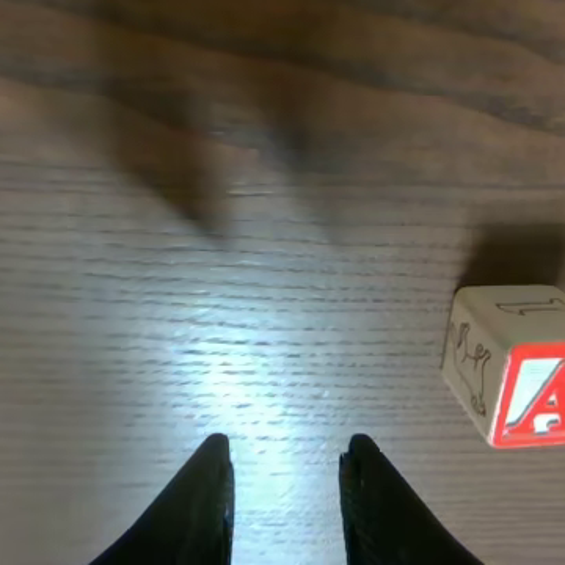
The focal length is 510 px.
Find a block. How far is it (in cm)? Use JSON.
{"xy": [535, 358], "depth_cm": 11.3}
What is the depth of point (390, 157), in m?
0.120
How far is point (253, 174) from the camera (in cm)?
11.8
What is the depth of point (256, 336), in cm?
13.6
